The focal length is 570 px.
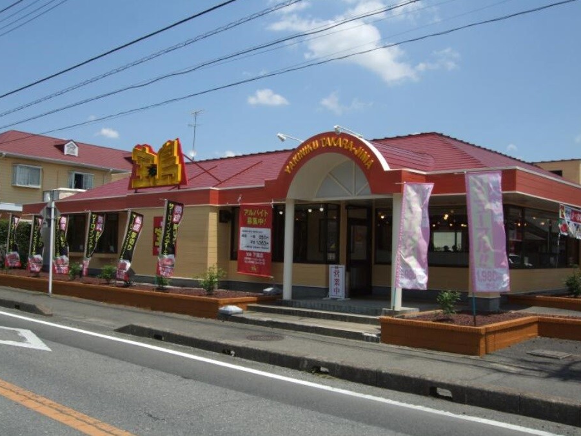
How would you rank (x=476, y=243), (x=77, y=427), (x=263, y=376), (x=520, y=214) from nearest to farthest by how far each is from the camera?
(x=77, y=427) → (x=263, y=376) → (x=476, y=243) → (x=520, y=214)

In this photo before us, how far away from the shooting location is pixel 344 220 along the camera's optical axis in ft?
54.5

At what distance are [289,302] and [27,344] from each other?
22.2 ft

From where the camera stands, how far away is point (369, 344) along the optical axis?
11224 mm

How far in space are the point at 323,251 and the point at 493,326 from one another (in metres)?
6.95

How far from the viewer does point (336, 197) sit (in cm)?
1553

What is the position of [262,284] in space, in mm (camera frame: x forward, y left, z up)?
(18064, 875, -2085)

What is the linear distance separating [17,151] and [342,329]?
3254 centimetres

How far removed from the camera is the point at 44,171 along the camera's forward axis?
128 ft

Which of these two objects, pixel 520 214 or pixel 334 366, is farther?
pixel 520 214

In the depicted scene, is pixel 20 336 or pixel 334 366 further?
pixel 20 336

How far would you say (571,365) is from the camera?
936 centimetres

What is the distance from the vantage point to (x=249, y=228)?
56.5ft

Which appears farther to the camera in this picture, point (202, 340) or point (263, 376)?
point (202, 340)

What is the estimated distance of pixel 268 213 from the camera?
1677 centimetres

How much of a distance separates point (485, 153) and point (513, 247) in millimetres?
4561

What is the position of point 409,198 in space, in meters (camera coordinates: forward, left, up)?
(12.08, -2.52, 0.40)

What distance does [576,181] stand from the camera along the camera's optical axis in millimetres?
34159

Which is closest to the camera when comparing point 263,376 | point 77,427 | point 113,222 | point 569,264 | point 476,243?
point 77,427

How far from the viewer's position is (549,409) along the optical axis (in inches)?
266

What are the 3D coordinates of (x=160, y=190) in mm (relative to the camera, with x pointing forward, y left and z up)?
(21696, 4933, 1038)

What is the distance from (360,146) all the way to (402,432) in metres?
8.76

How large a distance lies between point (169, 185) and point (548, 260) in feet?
41.6
